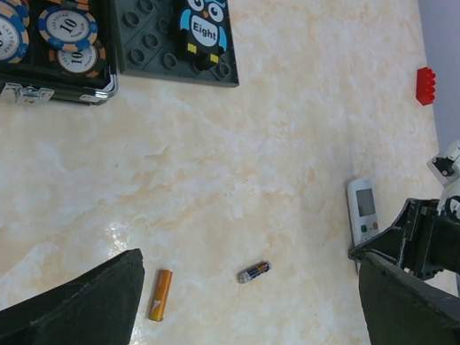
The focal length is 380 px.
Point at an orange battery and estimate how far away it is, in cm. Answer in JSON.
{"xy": [167, 275], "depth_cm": 33.2}
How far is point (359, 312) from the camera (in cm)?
53.7
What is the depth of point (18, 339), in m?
0.071
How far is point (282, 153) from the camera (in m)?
0.456
